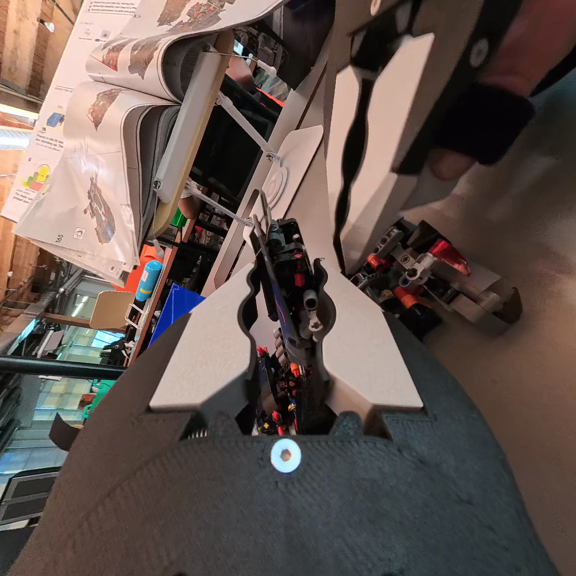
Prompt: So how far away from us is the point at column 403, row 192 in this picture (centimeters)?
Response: 10.5 cm

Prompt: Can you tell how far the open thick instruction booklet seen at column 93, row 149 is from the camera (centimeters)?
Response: 30.8 cm

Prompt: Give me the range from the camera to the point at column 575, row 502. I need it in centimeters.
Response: 9.4 cm

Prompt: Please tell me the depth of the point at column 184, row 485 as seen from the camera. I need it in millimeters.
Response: 45 mm

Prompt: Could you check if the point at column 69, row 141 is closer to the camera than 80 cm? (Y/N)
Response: Y

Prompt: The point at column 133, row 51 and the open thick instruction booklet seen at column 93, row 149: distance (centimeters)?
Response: 12.7 cm

